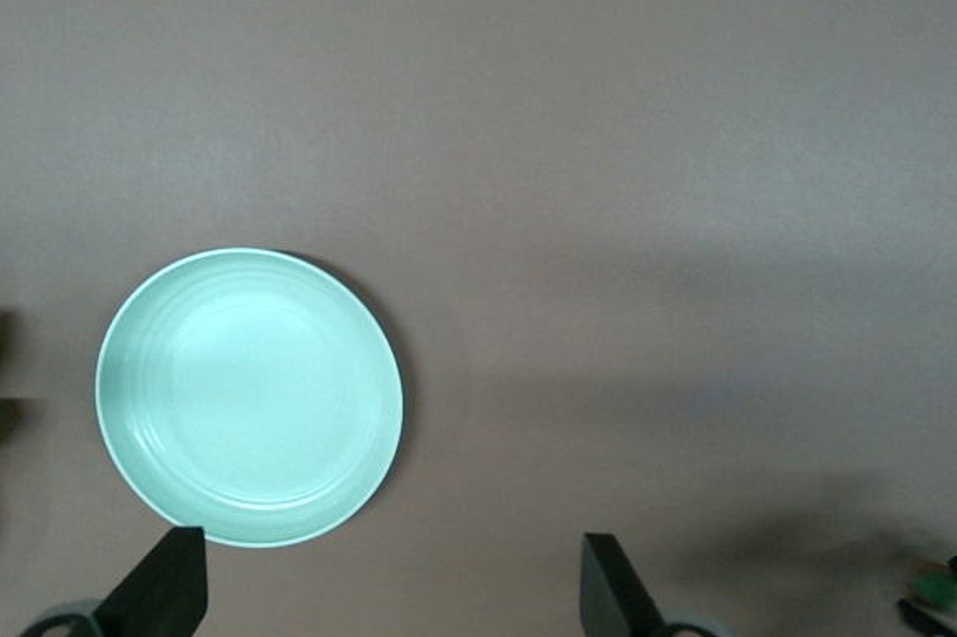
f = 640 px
width (the mint-green plate)	7.9 inches
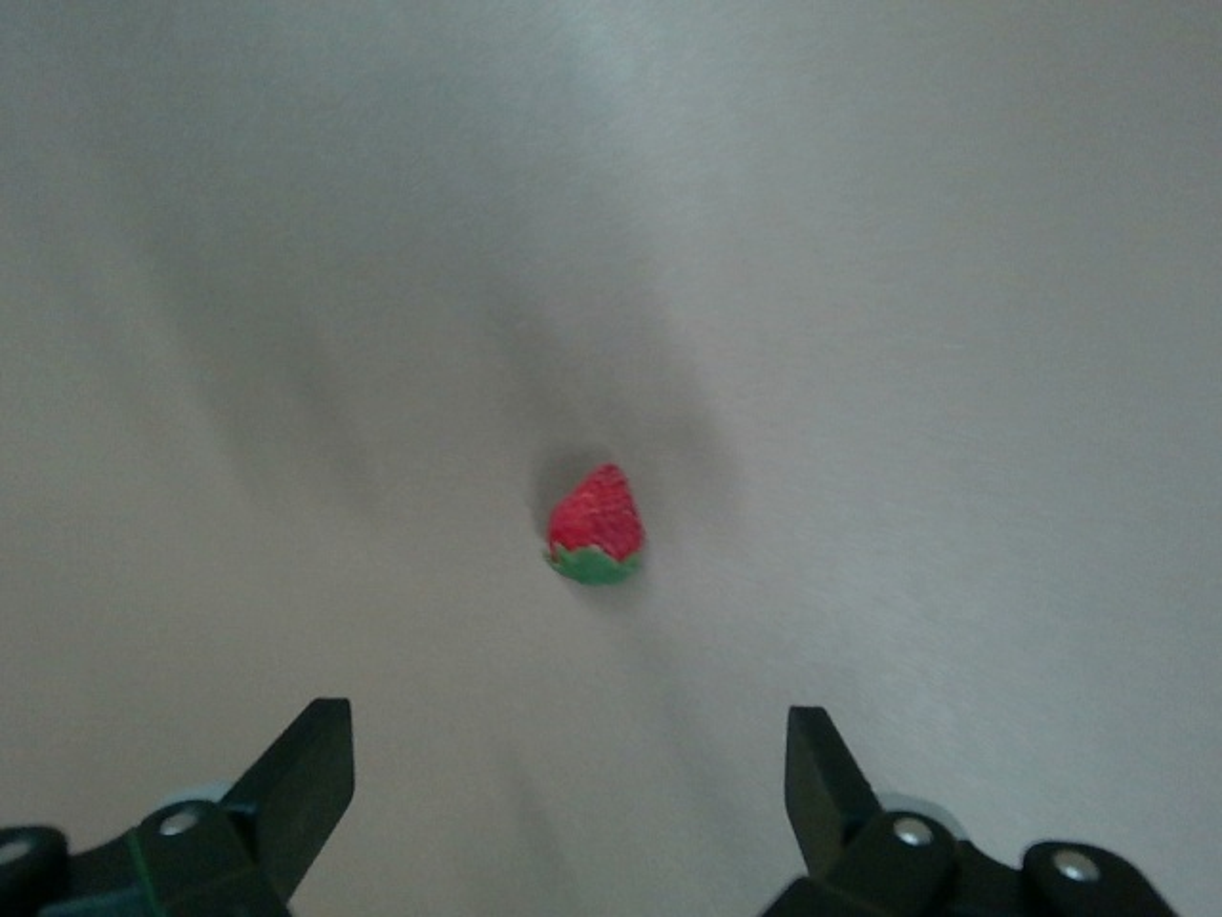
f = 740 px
width (the strawberry)	1.2 inches
